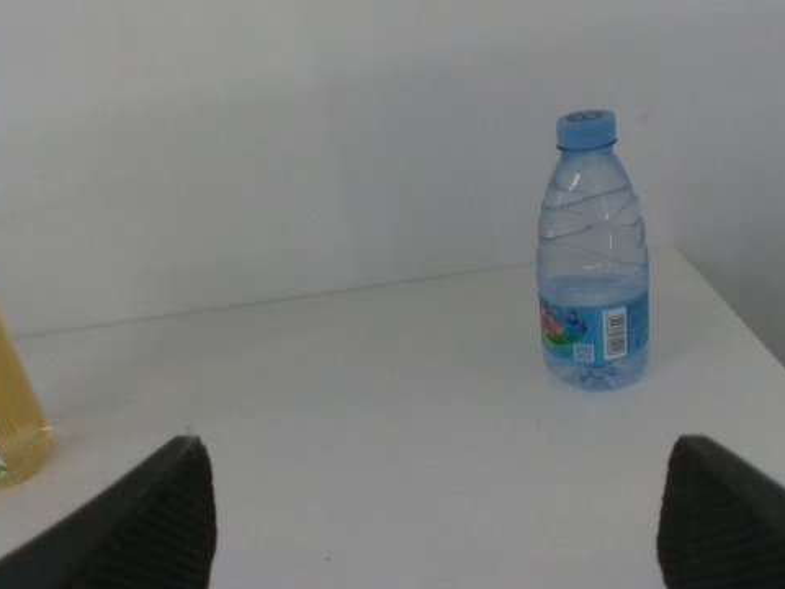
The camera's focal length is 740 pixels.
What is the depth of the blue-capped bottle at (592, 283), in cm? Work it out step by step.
Physical size ≈ 16.4 cm
Edge pixels: (592, 110), (592, 390)
Apparent size = 390 - 110 = 280 px
Distance = focal length * physical size / apparent size = 740 * 16.4 / 280 = 43.3 cm
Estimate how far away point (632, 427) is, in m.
0.419
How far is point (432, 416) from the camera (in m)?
0.457
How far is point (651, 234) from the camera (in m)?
0.628
